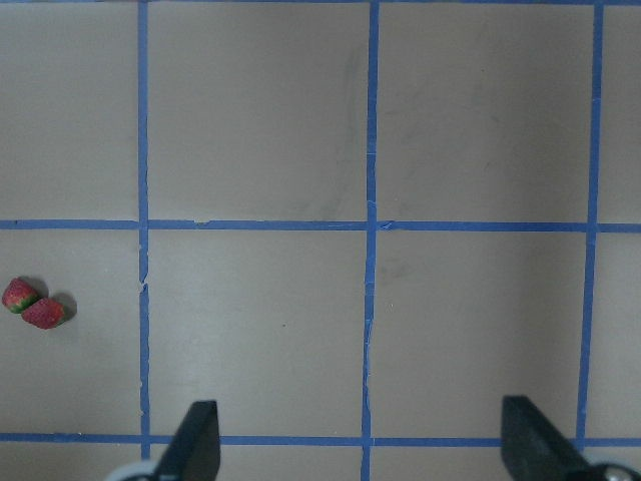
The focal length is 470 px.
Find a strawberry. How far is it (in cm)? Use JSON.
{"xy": [18, 296], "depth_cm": 47.8}
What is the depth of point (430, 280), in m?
0.503
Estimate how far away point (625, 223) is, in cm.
49.8
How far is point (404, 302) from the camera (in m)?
0.504
